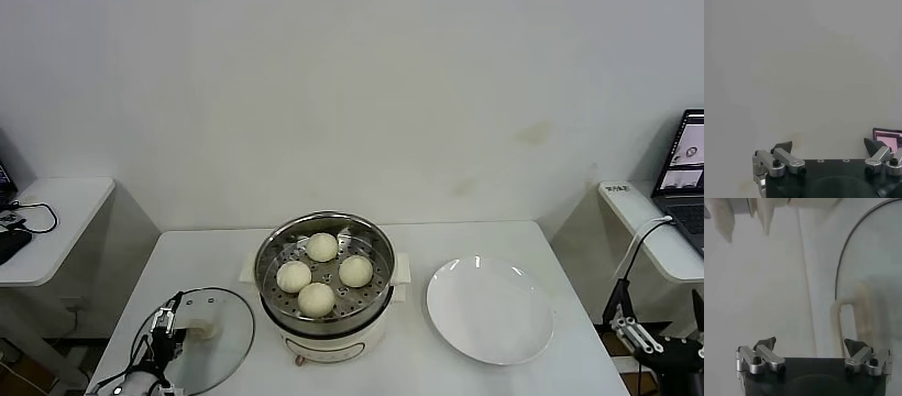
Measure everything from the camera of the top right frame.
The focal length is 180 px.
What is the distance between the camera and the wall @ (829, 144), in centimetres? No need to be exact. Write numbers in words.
seventy-six centimetres
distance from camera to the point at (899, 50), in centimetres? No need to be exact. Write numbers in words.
eighty-four centimetres
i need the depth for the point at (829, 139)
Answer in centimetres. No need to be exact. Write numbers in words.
seventy-six centimetres
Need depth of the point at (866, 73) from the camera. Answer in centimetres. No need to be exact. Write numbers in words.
eighty-one centimetres
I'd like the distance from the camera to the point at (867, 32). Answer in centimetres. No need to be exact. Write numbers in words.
eighty-one centimetres
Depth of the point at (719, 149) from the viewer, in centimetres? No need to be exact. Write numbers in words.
seventy centimetres
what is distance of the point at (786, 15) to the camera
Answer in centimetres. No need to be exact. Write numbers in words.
seventy-five centimetres
